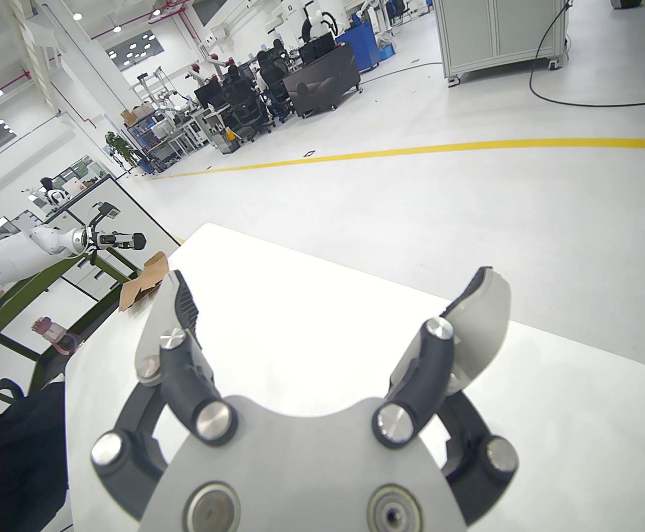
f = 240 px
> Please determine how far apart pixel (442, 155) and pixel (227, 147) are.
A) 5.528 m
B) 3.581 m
B)
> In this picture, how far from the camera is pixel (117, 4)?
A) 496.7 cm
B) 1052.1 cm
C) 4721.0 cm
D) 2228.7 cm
A)
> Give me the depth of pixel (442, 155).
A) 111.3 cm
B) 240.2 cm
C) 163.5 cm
C)
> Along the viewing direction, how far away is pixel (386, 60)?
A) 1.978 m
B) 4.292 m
B)
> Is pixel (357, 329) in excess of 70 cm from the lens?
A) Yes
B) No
B)
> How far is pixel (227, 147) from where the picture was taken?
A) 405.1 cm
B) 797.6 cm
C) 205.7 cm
A)
